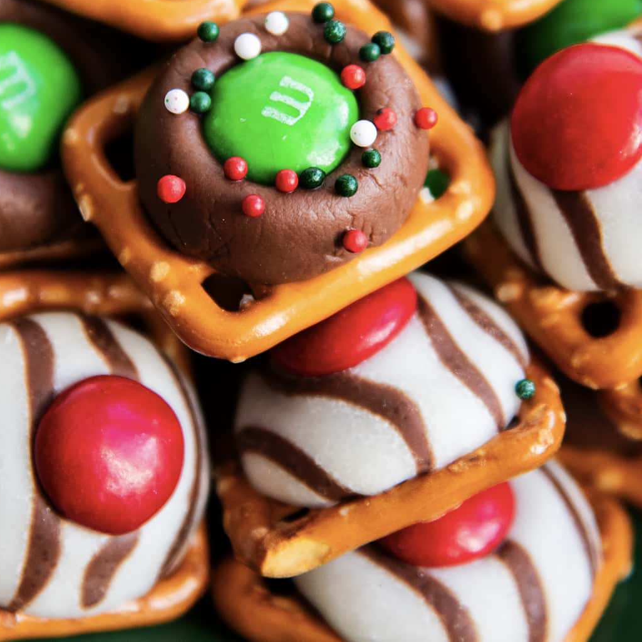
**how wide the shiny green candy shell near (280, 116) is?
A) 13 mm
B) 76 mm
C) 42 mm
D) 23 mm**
A

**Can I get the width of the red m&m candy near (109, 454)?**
13 mm

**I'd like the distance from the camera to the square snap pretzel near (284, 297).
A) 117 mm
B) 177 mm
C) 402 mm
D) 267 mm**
A

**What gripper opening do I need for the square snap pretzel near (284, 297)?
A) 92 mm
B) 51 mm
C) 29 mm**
C

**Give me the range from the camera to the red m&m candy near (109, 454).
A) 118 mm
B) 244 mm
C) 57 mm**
A

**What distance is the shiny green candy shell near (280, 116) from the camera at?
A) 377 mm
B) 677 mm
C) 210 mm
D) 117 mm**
D

